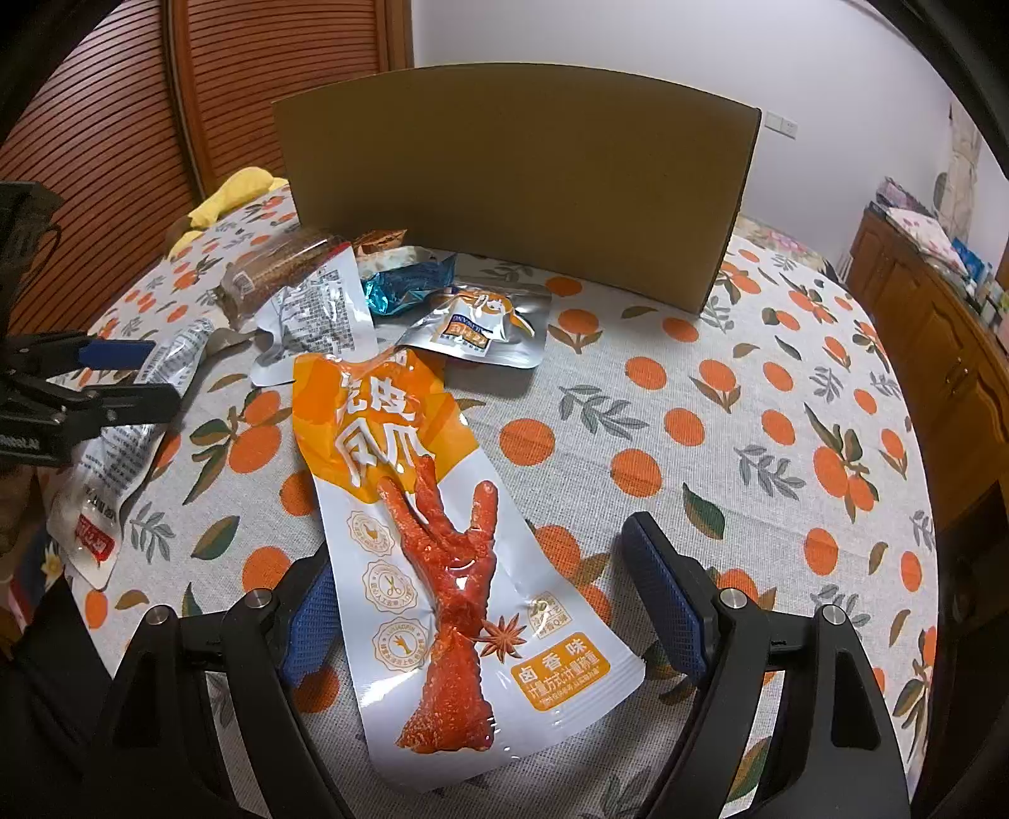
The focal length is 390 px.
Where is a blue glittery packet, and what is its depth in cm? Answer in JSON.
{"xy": [390, 291], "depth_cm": 18.3}
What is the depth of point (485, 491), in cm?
11.7
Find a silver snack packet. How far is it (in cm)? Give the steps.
Position in the image: (489, 322)
Edge pixels: (430, 311), (545, 329)
Size in pixels = sqrt((545 - 430)^2 + (329 - 311)^2) = 116 px
Physical size ≈ 5.3 cm
Depth = focal length * physical size / size in pixels = 390 * 5.3 / 116 = 17.8 cm
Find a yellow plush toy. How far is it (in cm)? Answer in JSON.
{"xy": [246, 183], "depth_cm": 50.9}
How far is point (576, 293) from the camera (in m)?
0.204
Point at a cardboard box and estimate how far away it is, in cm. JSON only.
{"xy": [597, 174], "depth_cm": 15.8}
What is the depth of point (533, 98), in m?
0.137
